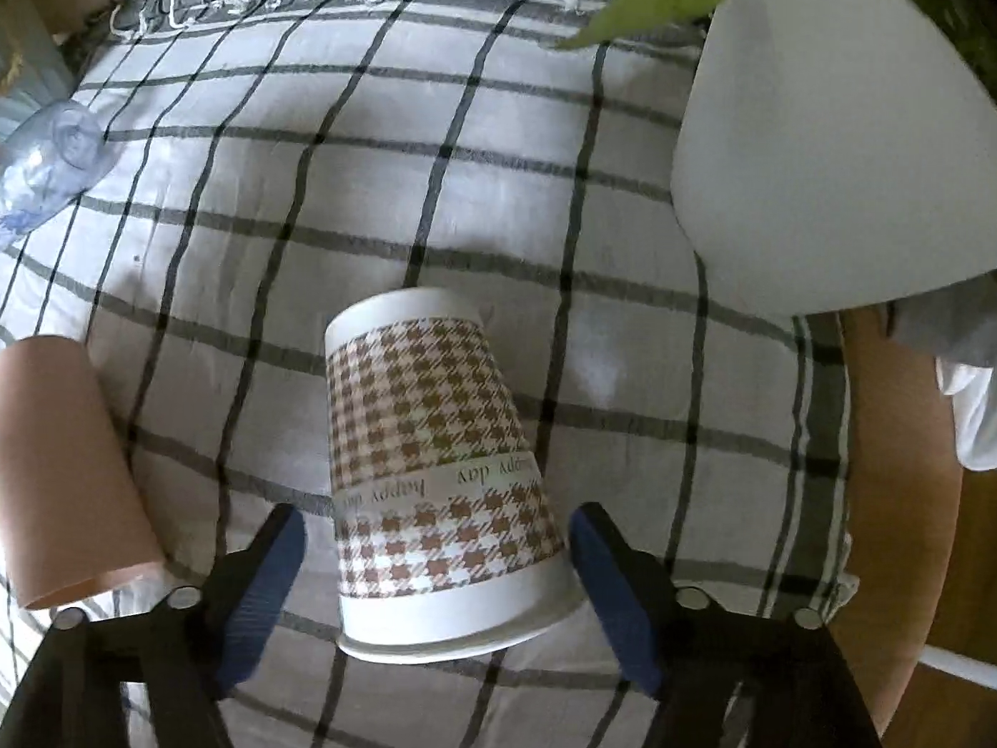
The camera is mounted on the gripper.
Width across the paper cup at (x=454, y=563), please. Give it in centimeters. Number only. 5.4
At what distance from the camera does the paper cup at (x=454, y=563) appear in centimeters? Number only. 9.3
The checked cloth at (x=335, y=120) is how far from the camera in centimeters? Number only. 18.4
